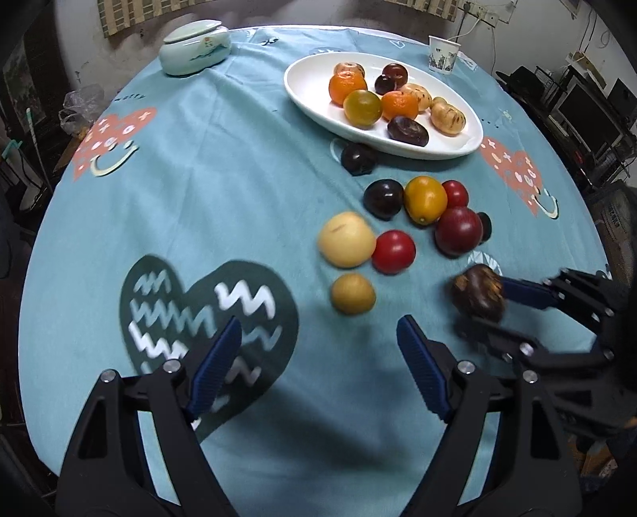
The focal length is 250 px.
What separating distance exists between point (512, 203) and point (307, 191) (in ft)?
0.809

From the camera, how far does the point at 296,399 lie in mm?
131

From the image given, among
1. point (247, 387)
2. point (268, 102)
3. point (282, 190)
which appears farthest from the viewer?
point (268, 102)

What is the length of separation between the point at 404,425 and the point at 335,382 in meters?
0.059

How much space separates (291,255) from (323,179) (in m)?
0.075

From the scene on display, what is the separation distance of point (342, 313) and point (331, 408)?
0.064 metres

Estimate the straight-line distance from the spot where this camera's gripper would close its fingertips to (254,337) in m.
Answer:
0.046

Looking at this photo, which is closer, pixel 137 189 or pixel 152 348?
pixel 152 348

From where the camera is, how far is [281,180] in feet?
0.660

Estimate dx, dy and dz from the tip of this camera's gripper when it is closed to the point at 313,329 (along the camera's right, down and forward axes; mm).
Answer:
(-3, 15, 22)

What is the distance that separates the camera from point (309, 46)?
1.172 ft

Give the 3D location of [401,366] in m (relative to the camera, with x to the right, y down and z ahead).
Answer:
(0.056, 0.077, 0.145)

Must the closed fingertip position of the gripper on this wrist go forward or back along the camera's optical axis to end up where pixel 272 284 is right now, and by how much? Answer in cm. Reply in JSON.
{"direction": "forward", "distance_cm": 3.2}

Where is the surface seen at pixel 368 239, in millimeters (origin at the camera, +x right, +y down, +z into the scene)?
(32, -8, 156)

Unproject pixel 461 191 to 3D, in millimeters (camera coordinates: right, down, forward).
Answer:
(127, -54, 187)

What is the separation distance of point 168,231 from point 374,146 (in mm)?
192

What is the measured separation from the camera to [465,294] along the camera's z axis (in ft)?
0.455

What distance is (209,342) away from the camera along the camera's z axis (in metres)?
0.089

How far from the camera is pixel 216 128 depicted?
226 mm

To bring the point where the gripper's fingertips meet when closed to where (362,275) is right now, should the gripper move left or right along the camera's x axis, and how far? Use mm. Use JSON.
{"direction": "right", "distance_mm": 32}

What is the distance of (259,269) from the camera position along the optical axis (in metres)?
0.166

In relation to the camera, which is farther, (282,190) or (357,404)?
(282,190)

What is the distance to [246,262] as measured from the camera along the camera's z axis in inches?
6.54

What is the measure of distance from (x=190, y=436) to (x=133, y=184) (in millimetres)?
237

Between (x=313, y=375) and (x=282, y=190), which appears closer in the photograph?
(x=313, y=375)

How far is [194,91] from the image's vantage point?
261 millimetres

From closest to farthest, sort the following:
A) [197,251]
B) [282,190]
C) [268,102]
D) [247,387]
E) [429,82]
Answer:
[247,387] < [197,251] < [282,190] < [268,102] < [429,82]
